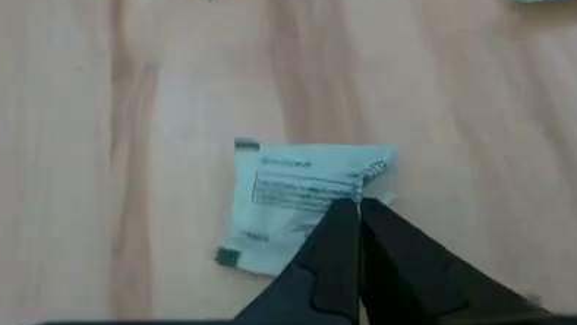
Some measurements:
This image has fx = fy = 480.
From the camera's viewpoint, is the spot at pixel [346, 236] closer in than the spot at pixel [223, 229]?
yep
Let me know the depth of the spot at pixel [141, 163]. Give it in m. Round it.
0.13
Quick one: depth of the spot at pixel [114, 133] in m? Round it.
0.13
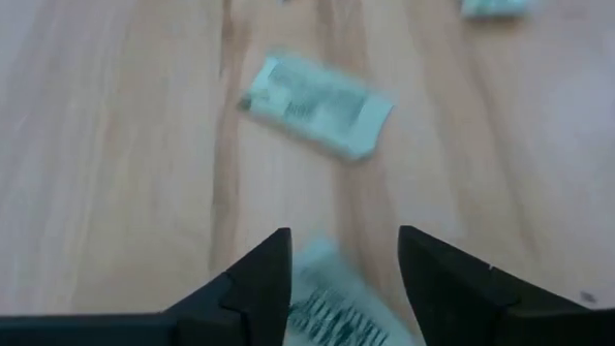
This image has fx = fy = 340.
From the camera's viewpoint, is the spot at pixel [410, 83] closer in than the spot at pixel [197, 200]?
nope
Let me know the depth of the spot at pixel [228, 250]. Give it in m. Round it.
0.12
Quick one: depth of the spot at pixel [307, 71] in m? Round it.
0.15
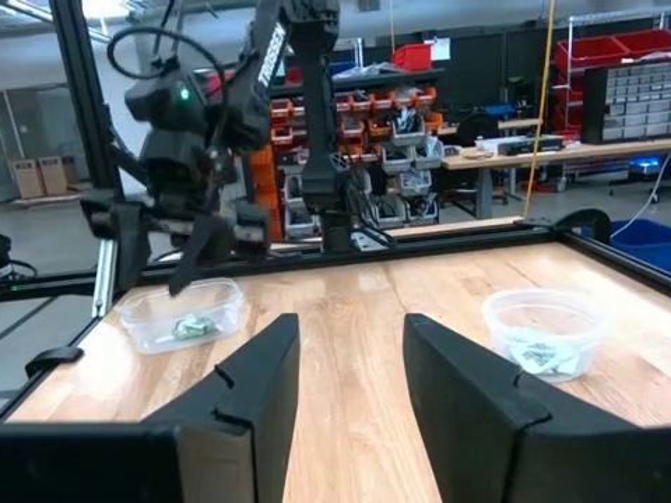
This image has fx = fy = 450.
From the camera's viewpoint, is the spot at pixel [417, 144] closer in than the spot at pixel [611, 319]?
nope
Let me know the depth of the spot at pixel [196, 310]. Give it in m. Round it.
0.56
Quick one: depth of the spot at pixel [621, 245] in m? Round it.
2.48
